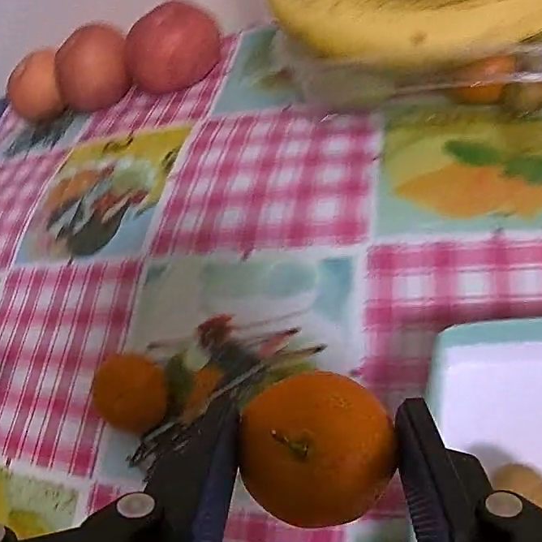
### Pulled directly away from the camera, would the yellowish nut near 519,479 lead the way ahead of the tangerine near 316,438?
Yes.

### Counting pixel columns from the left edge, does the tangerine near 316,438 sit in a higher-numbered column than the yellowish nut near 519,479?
No.

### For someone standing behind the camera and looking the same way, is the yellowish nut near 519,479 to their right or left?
Right.

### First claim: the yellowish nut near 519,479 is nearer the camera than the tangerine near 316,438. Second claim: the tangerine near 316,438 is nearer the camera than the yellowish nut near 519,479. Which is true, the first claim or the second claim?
The second claim.

